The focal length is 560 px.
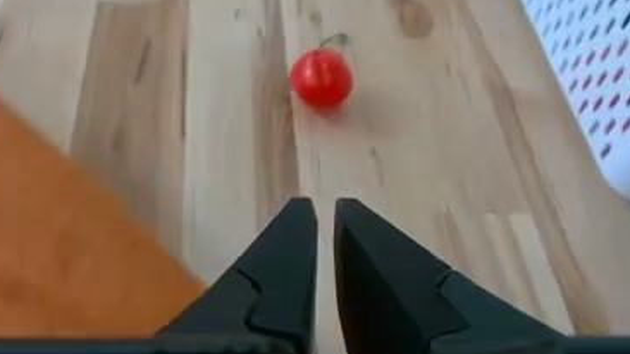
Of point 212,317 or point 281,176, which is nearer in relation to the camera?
point 212,317

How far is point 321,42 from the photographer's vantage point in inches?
10.11

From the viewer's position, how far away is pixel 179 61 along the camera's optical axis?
240 millimetres

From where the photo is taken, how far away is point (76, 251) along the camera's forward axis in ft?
0.52

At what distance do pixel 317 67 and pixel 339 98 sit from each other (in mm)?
15

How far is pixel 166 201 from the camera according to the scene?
20.4cm

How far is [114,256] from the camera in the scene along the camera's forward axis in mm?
159

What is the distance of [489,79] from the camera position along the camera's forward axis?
0.841 ft

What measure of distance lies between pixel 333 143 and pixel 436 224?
5.1cm

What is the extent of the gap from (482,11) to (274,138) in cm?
13.5

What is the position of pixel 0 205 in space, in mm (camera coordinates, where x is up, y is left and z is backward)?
(-9, 94, -162)

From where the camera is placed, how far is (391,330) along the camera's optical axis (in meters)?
0.07

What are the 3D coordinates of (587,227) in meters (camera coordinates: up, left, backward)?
(-0.019, -0.104, -0.220)

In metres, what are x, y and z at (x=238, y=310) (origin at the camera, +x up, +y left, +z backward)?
(-0.015, 0.009, -0.064)

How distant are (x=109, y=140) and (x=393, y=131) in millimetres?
115

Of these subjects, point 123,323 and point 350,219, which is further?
point 123,323

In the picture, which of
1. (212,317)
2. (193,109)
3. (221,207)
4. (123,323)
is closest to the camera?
(212,317)

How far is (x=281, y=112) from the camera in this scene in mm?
232

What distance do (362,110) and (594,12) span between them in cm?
9.9

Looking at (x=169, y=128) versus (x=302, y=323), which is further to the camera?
(x=169, y=128)

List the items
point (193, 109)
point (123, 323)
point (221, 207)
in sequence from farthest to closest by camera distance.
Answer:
point (193, 109) → point (221, 207) → point (123, 323)

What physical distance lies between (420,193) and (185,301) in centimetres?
10.2

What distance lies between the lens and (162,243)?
19.5 centimetres
